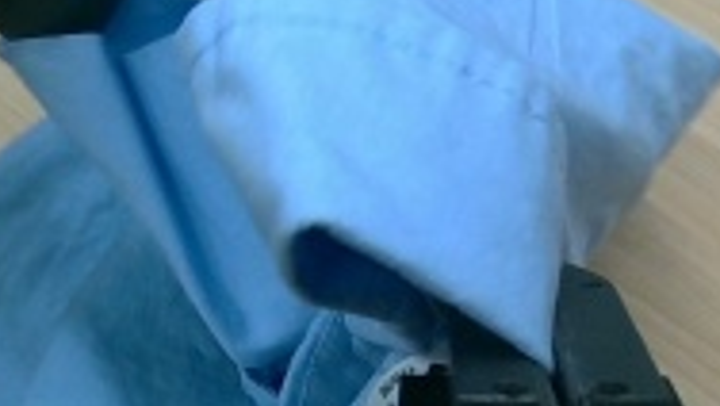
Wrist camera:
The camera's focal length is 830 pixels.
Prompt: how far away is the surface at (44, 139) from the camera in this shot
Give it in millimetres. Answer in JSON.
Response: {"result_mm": 282}

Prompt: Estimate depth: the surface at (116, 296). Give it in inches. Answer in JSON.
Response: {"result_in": 9.3}

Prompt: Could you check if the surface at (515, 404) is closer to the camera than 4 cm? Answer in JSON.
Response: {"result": false}

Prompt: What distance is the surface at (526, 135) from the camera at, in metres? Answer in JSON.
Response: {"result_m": 0.098}

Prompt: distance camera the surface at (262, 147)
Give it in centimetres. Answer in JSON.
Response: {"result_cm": 9.6}

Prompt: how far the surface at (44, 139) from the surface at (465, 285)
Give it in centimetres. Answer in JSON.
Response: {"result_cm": 22.5}

